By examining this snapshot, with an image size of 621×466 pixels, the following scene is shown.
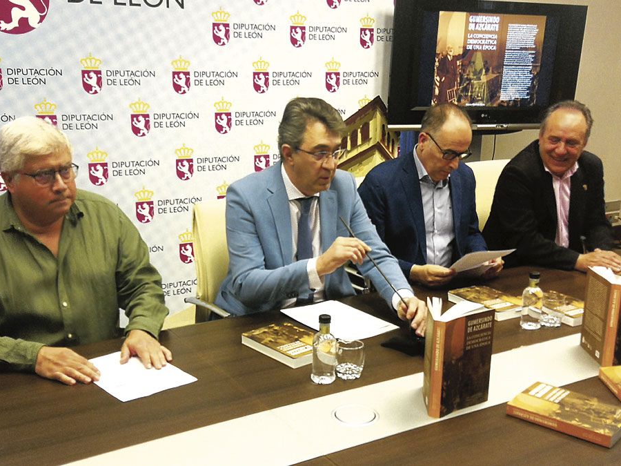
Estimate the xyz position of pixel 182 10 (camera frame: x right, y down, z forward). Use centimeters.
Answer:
(-70, -121, 343)

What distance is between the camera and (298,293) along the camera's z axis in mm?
2168

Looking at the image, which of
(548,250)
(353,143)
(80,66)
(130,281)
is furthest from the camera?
(353,143)

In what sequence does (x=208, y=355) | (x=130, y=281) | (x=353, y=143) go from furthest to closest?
(x=353, y=143) > (x=130, y=281) > (x=208, y=355)

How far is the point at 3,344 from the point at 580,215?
8.12ft

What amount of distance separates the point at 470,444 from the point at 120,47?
9.12 feet

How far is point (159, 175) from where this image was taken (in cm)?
354

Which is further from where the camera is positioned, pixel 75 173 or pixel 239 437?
pixel 75 173

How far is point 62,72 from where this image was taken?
10.4 feet

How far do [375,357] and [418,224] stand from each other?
1166 millimetres

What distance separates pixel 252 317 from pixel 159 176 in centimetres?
184

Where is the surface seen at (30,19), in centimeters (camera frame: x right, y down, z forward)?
(-137, -104, 305)

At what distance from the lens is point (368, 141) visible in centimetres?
427

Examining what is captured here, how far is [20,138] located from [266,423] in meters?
1.06

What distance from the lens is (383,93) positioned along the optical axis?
4.26 m

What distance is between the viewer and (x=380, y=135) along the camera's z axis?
429 cm

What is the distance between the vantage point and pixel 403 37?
4.03 metres

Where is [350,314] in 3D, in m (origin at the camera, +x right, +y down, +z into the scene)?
(0.12, 0.25, 1.97)

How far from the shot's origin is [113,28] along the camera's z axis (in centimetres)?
326

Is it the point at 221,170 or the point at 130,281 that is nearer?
the point at 130,281

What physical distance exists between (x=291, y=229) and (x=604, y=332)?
1041mm

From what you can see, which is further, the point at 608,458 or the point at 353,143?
the point at 353,143

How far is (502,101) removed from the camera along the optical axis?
14.6 ft
